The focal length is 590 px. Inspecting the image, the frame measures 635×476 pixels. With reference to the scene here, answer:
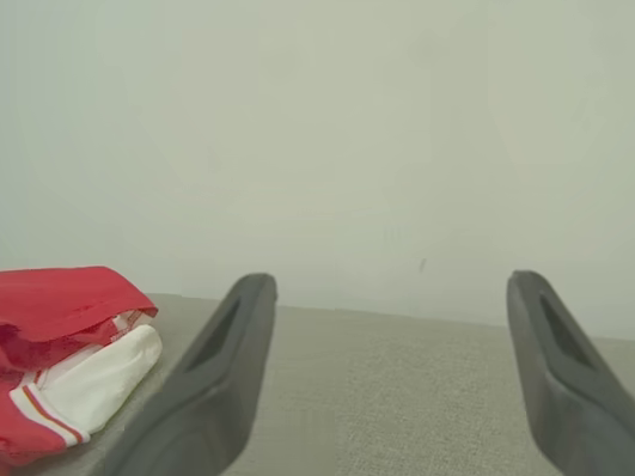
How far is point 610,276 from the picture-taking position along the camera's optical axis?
1.706 feet

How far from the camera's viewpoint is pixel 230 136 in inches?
28.11

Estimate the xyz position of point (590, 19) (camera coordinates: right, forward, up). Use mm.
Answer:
(233, 488, 189)

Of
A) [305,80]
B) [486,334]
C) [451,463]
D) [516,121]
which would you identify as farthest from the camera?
[305,80]

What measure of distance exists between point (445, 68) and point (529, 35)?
0.084 m

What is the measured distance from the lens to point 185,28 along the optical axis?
0.705 meters

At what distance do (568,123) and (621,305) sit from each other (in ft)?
0.584

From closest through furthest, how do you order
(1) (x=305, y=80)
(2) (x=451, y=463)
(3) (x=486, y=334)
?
(2) (x=451, y=463) < (3) (x=486, y=334) < (1) (x=305, y=80)

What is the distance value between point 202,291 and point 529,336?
2.389 ft

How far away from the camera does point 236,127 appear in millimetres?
707

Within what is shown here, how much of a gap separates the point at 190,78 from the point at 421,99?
0.284m

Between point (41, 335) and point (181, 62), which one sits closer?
point (41, 335)

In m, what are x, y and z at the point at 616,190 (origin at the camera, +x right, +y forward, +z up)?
(0.269, 0.503, 0.044)

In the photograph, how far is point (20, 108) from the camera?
2.872 feet

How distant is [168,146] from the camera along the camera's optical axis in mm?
763

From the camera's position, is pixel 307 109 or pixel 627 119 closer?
pixel 627 119

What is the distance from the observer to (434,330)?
0.475m

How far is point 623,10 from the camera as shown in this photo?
473 millimetres

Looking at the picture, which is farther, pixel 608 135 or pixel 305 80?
pixel 305 80

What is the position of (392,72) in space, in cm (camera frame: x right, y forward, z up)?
(7.6, 59.3, 16.4)

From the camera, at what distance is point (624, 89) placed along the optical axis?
483 millimetres

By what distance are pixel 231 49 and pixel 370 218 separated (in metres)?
0.240

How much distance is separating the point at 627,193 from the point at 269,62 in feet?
1.291
